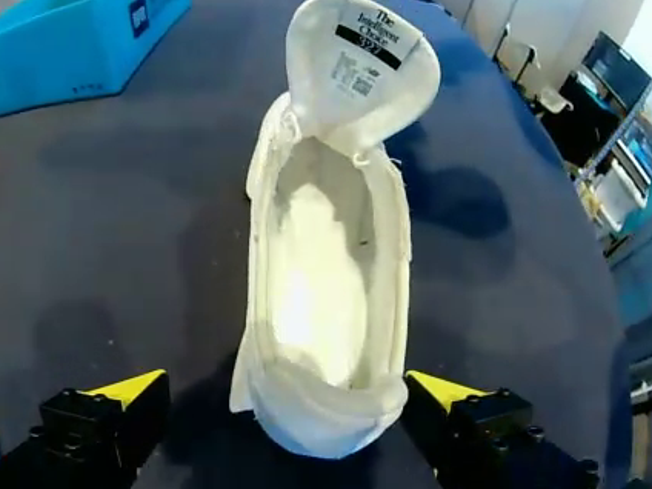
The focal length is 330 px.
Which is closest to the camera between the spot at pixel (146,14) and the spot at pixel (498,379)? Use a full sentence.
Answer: Between the spot at pixel (498,379) and the spot at pixel (146,14), the nearer to the camera turns out to be the spot at pixel (498,379).
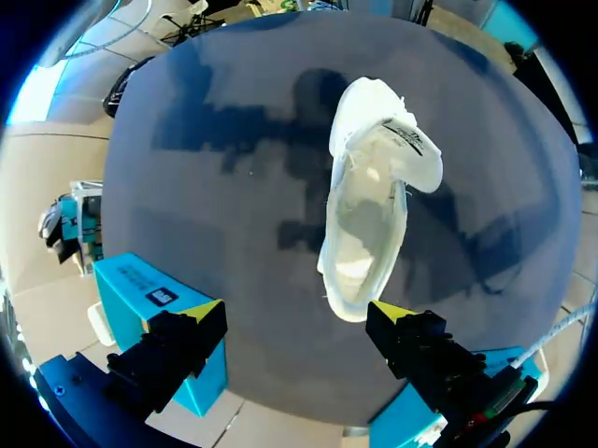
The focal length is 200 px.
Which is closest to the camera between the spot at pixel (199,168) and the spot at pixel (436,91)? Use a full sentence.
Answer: Between the spot at pixel (436,91) and the spot at pixel (199,168), the nearer to the camera turns out to be the spot at pixel (436,91).
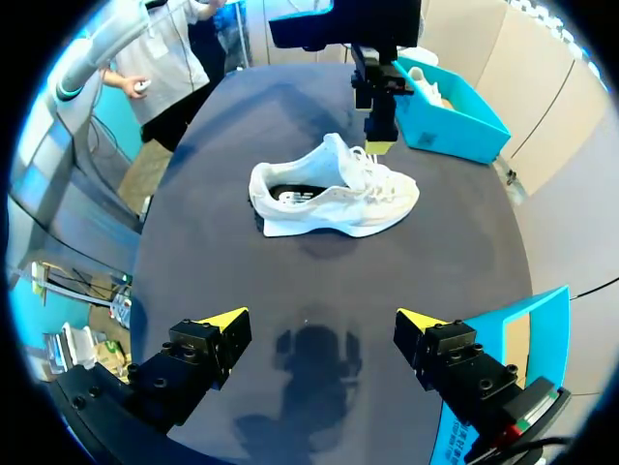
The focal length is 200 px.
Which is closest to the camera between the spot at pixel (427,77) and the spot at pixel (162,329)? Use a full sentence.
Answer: Between the spot at pixel (162,329) and the spot at pixel (427,77), the nearer to the camera turns out to be the spot at pixel (162,329).
